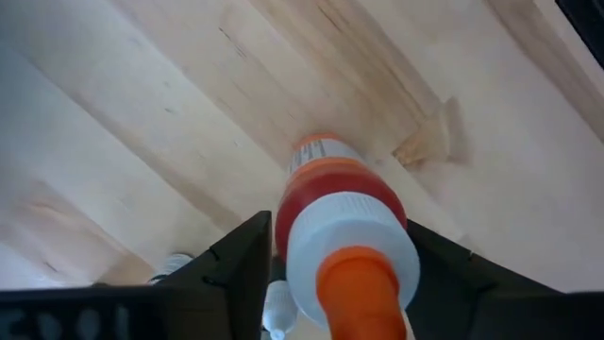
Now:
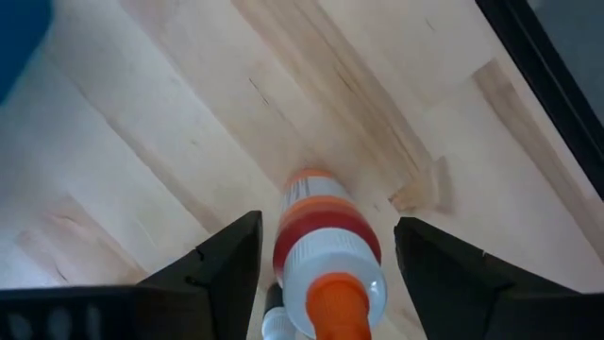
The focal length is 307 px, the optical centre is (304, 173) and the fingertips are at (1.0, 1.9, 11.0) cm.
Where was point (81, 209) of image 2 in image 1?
[60, 196]
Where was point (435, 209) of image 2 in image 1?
[446, 160]
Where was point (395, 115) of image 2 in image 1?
[394, 54]
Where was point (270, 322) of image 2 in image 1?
[271, 297]
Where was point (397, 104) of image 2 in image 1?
[395, 40]
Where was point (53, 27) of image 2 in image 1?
out of view
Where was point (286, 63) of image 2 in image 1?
[259, 4]
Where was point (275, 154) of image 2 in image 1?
[261, 114]
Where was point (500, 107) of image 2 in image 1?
[518, 29]
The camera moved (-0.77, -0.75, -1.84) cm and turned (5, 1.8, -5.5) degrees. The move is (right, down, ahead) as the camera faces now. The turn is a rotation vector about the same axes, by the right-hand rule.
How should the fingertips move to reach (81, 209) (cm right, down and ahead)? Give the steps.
Same point in image 1: (60, 196)
Lens distortion: small
With the camera's turn undone = (60, 196) rotated by (-5, -1.8, 5.5) degrees = (40, 199)
Parallax in x = 40 − 81 = -41 px
Pixels from centre = 40 − 304 = -264 px
Depth = (focal length × move right − pixels from centre × move ahead) ÷ parallax = (307 × (-0.77) − (-264) × (-1.84)) ÷ (-41) = (-236.39 − 485.76) ÷ (-41) = -722.15 ÷ (-41) = 17.6 cm
Right of the camera ≈ -13.0 cm
Down from the camera ≈ 2.1 cm
Offset = (right, down, depth) − fingertips = (-13.0, 2.1, 17.6) − (1.0, 1.9, 11.0) = (-14.0, 0.2, 6.6) cm
Would closing now pinch that exact spot? no
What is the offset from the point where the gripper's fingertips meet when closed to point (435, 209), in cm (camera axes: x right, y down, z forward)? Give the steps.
Same point in image 1: (446, 160)
Lens distortion: small
With the camera's turn undone = (446, 160) rotated by (-5, -1.8, 5.5) degrees = (434, 200)
Parallax in y = 200 − 209 = -9 px, too small to triangulate
Depth ≈ 17.5 cm
Right of the camera = (x − centre x) × depth ÷ focal length = (435 − 304) × 17.5 ÷ 307 = 7.5 cm
Down from the camera = (y − centre y) × depth ÷ focal length = (209 − 173) × 17.5 ÷ 307 = 2.1 cm
Offset = (right, down, depth) − fingertips = (7.5, 2.1, 17.5) − (1.0, 1.9, 11.0) = (6.5, 0.2, 6.5) cm
Would closing now pinch that exact spot? no
